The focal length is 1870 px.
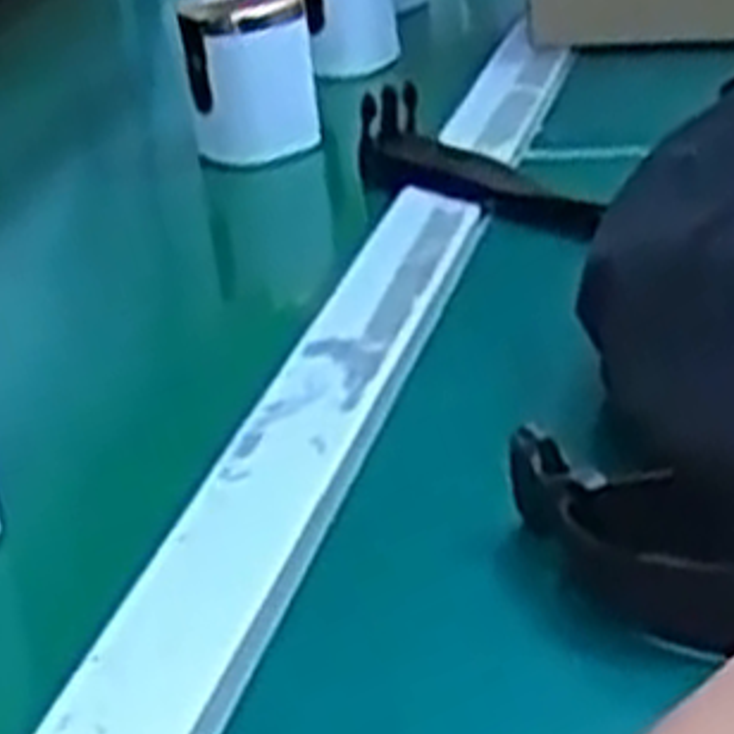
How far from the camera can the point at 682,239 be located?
562 mm

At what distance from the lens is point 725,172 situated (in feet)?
1.93

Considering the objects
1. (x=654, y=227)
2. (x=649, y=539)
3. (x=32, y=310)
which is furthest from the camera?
(x=32, y=310)

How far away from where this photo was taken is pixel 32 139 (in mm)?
1157

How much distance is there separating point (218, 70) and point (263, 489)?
0.35m

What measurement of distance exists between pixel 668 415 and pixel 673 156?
0.13 meters

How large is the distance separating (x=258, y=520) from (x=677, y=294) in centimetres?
14.0

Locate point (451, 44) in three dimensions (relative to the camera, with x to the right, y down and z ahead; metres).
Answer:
(0.055, -0.211, 1.226)

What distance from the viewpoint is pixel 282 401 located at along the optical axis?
61.6 cm

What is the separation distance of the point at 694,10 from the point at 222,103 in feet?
0.84

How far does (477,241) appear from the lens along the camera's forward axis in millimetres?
740

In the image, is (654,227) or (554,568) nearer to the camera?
(554,568)

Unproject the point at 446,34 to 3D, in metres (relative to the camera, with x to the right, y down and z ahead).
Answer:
(0.052, -0.215, 1.218)

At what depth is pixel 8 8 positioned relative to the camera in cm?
132.7

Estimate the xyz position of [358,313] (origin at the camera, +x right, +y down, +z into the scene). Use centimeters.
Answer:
(-0.3, -1.9, 67.7)

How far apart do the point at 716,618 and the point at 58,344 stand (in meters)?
0.80

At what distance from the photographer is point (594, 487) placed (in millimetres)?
498

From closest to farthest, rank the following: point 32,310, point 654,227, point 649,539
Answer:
point 649,539
point 654,227
point 32,310

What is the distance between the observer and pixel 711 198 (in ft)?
1.90

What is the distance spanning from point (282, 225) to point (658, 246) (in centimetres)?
39.6

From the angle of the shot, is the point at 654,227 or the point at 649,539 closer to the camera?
the point at 649,539

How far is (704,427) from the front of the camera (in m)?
0.51
